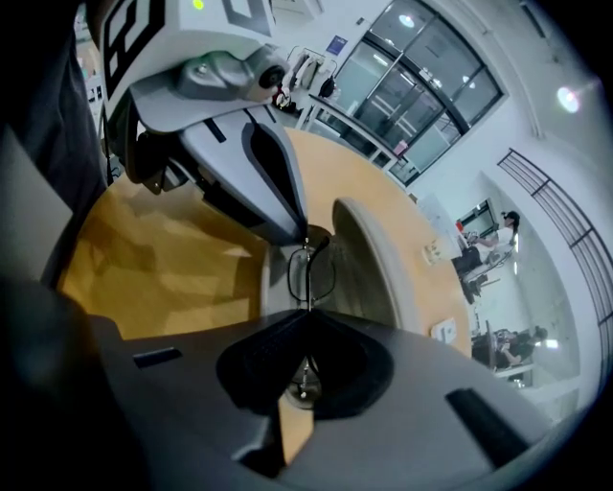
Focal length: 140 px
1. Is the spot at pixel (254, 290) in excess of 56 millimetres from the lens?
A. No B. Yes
B
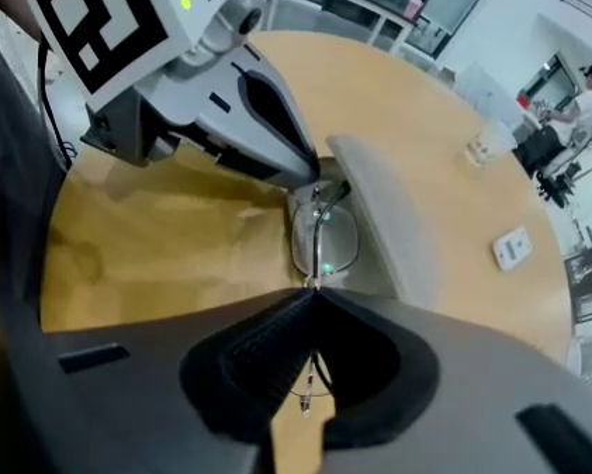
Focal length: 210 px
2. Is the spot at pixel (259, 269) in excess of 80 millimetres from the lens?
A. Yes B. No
A
